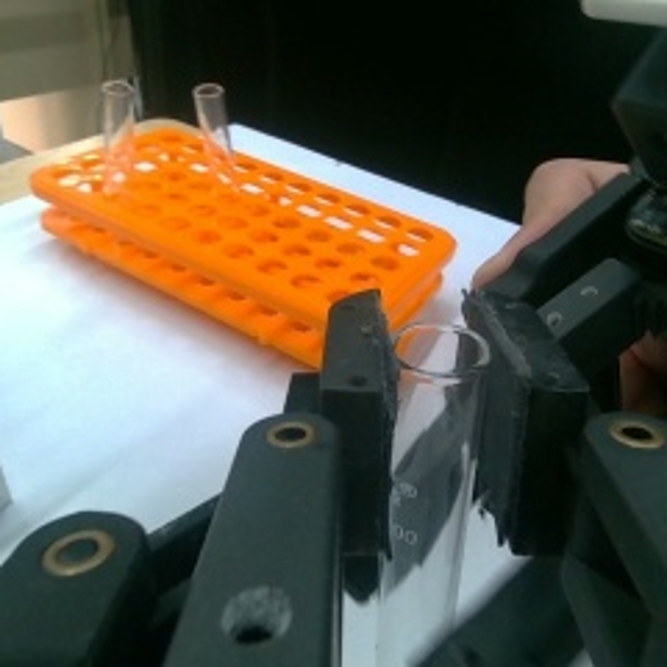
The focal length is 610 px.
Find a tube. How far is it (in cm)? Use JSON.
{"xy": [443, 357], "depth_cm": 9.5}
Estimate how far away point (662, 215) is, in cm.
12.7
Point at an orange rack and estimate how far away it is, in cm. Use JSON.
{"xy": [259, 243], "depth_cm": 33.4}
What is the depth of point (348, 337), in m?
0.10
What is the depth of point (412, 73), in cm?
113.5
